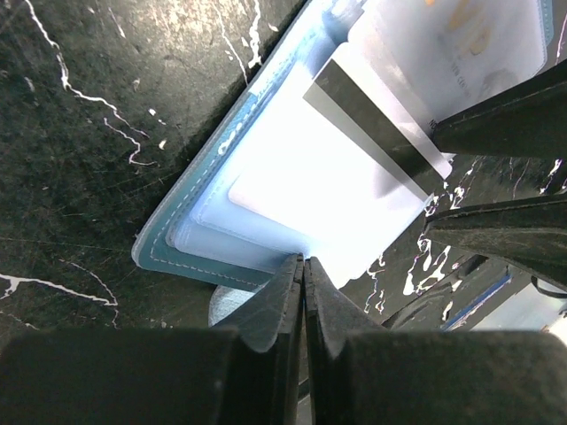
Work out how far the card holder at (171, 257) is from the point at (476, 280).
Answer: around 11.2 inches
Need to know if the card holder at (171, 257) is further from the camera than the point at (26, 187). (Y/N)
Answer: Y
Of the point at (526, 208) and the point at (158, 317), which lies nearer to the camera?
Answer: the point at (526, 208)
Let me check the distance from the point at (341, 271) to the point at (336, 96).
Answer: around 3.2 inches
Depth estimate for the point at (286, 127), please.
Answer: around 4.2 inches
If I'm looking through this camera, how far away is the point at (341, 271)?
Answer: around 6.4 inches
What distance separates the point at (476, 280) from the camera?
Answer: around 12.4 inches
